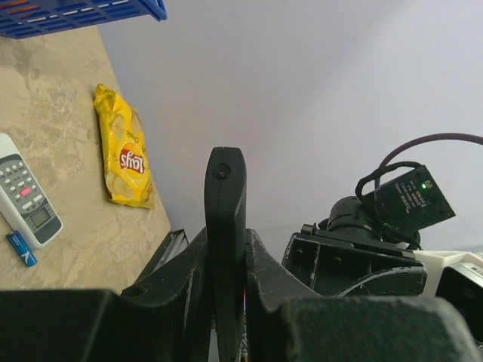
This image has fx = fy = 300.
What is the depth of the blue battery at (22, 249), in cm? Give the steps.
Physical size ~ 4.3 cm
Endpoints: (11, 233), (33, 265)
Size in pixels = sqrt((33 - 11)**2 + (265 - 233)**2) = 39 px
Distance = focal length * physical size / size in pixels = 300 * 4.3 / 39 = 33.1 cm
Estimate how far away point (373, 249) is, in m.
0.23
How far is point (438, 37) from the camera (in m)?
0.68
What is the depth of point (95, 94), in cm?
56.7
